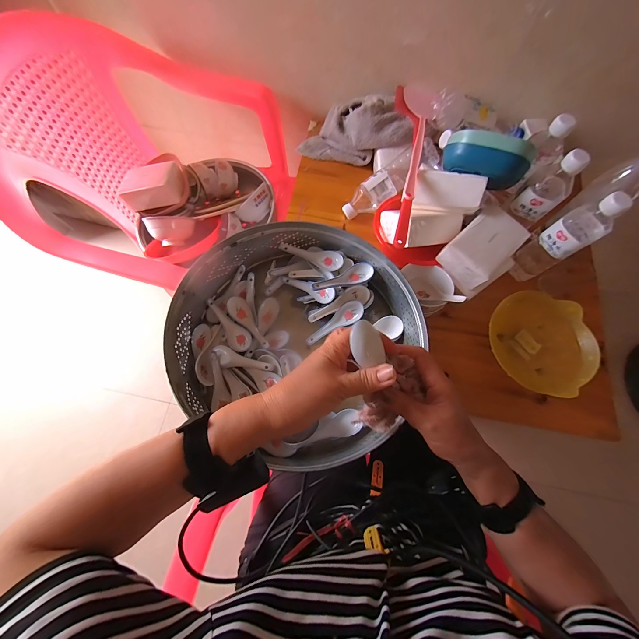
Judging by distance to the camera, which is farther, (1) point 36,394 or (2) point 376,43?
(1) point 36,394

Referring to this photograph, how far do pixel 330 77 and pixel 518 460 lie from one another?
181.0 cm

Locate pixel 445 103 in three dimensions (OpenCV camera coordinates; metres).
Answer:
(0.232, -0.400, 0.523)

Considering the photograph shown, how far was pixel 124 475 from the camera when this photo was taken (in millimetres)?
230

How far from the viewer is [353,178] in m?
0.67

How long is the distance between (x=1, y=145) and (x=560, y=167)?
944 millimetres

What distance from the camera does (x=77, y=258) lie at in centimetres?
52.1

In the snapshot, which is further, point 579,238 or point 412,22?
point 412,22

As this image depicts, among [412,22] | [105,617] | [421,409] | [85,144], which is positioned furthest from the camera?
[85,144]

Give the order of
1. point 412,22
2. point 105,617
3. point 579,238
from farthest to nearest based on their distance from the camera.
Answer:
point 412,22 > point 579,238 > point 105,617

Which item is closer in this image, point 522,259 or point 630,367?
point 522,259

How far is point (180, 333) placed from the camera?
0.47m

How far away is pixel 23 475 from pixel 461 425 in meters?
1.34

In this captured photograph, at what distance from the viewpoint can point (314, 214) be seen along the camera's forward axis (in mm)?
645

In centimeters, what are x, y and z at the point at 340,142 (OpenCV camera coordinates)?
(4.8, -39.9, 63.6)

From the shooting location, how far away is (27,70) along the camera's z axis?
1.725 feet

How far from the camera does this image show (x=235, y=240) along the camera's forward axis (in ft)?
1.65

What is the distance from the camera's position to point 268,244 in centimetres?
54.6

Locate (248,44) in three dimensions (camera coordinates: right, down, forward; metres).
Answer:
(-0.168, -0.647, 0.667)

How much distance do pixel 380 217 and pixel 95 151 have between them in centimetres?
67.1

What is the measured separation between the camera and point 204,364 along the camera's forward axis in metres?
0.51

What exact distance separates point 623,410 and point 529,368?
1.11m

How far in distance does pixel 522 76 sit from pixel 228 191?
27.84 inches
